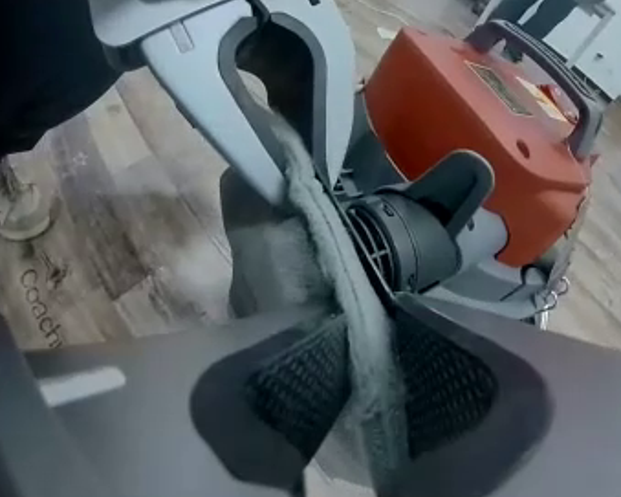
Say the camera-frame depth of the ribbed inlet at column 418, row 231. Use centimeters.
13.5 centimeters
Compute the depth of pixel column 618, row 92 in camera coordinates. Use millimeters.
1742 millimeters
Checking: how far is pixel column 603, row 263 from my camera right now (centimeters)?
71.4 centimeters
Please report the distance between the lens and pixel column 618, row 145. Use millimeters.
1295 millimeters
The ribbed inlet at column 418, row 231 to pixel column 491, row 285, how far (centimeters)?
10.3 centimeters
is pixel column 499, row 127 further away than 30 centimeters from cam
no
